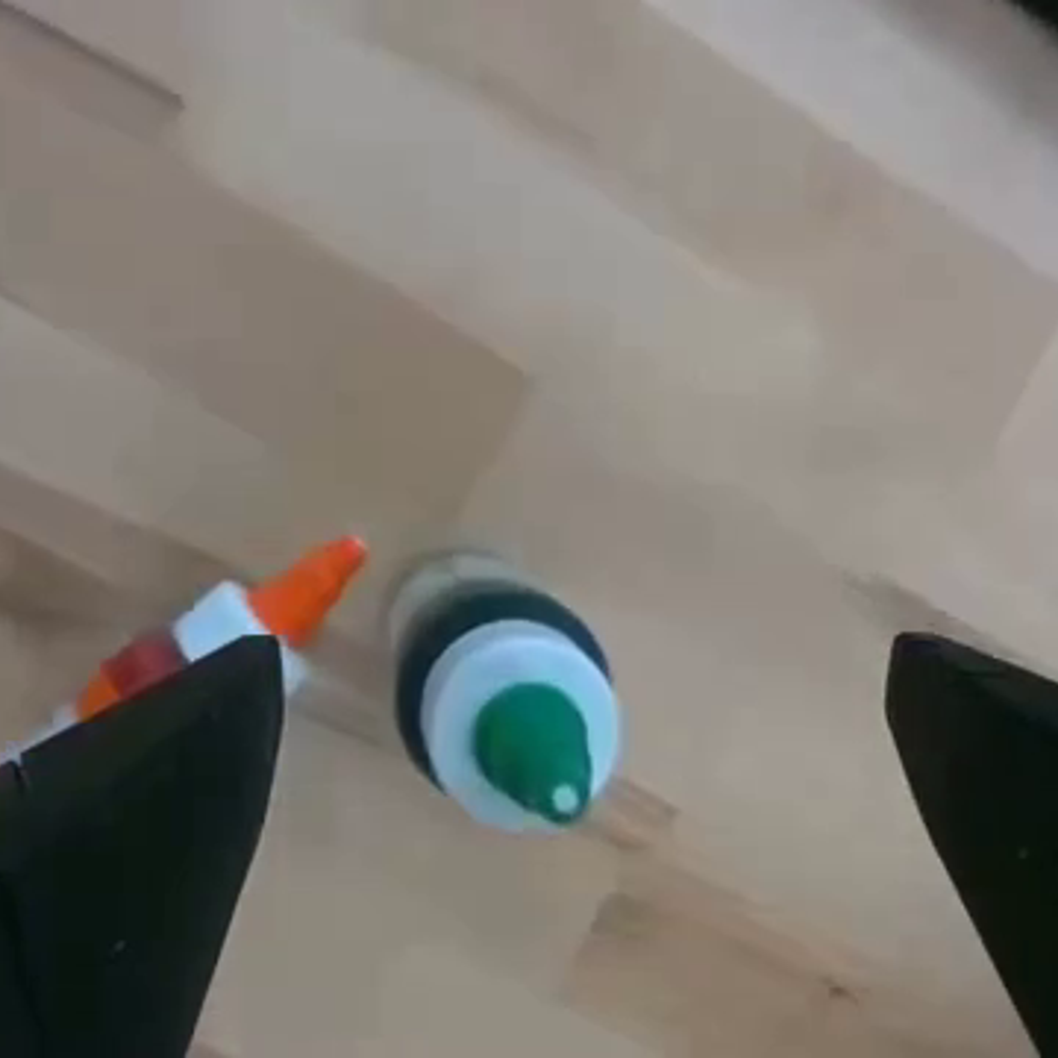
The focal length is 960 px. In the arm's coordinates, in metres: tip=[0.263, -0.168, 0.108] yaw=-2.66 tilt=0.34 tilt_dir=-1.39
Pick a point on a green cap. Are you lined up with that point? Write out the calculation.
Green cap: pixel (533, 730)
Spot straight below the gripper: (577, 654)
Gap right in the image: about -0.007 m
Gap up in the image: about -0.009 m
Image right, in the arm's axes = (cos(yaw), sin(yaw)) = (cos(-2.66), sin(-2.66)) = (-0.886, -0.463)
Image up, in the arm's axes = (-sin(yaw), cos(yaw)) = (0.463, -0.886)
Move = gap right * image right + gap up * image up = -0.007 * (-0.886, -0.463) + (-0.009) * (0.463, -0.886) = (0.002, 0.011) m
Goal = tip + move = (0.263, -0.168) + (0.002, 0.011) = (0.265, -0.157) m
Length of the move = sqrt(0.002^2 + 0.011^2) = 0.011 m
Lined up (within 0.02 m)? 0.011 < 0.02, so yes
